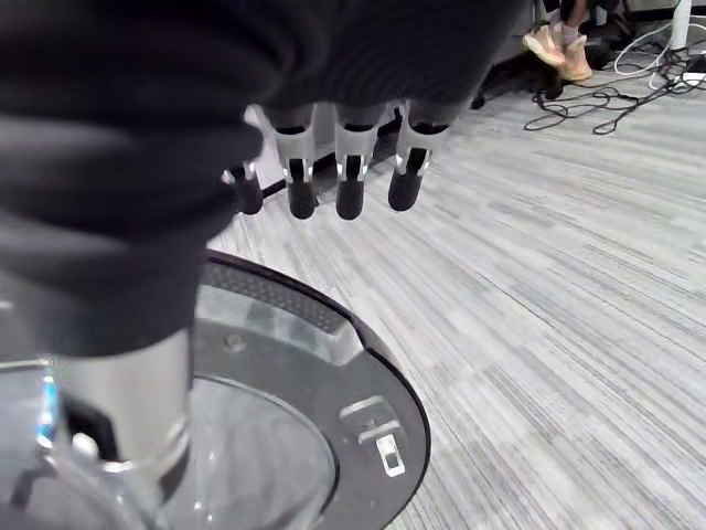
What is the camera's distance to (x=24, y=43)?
0.133 ft

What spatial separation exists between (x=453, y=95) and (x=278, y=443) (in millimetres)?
170

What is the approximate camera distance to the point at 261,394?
164 millimetres

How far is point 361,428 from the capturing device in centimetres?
18.3

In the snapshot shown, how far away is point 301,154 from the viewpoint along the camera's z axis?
0.530 ft

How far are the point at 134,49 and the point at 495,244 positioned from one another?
0.971m

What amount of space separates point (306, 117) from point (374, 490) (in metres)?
0.204

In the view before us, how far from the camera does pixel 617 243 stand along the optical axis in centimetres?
81.8

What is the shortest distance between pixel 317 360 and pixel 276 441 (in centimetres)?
5.3

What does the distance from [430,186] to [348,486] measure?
101.0cm

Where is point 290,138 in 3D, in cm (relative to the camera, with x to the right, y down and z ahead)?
(-2.4, -6.4, 15.2)

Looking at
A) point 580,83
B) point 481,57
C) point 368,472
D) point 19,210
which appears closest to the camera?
point 19,210

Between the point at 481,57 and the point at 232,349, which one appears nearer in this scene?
the point at 481,57

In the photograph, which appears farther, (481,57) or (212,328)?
(212,328)

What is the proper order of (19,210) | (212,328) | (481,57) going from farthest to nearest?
(212,328) > (481,57) > (19,210)

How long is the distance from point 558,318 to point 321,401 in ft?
2.354

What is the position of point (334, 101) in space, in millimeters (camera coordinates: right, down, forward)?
(-2, -42, 79)

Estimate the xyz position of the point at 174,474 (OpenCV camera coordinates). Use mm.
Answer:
(-47, 53, 97)

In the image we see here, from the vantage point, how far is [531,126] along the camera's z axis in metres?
1.115

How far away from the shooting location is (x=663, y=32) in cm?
131.9

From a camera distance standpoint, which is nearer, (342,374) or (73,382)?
(73,382)

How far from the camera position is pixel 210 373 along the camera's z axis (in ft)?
0.508

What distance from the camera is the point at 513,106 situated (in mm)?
1285
